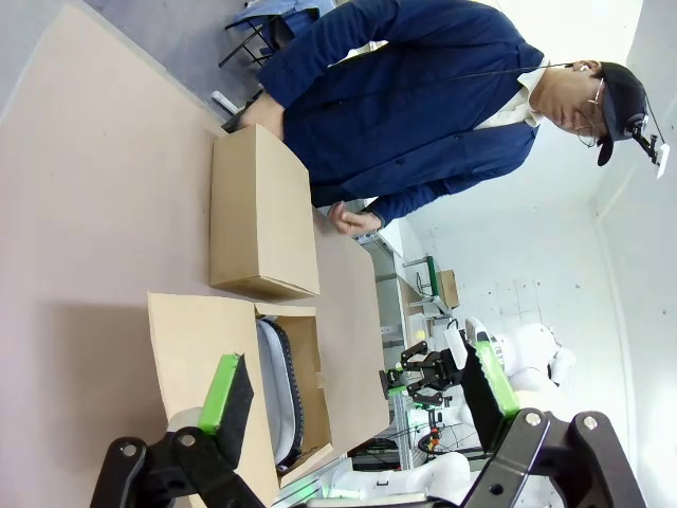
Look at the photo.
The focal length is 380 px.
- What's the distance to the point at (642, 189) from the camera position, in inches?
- 94.9 inches
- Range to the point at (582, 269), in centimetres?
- 314.9 centimetres
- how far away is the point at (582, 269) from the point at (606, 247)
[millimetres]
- 355 millimetres
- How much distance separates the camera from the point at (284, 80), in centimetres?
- 67.2 centimetres
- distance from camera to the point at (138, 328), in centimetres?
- 38.2 centimetres
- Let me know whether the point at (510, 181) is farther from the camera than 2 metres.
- yep
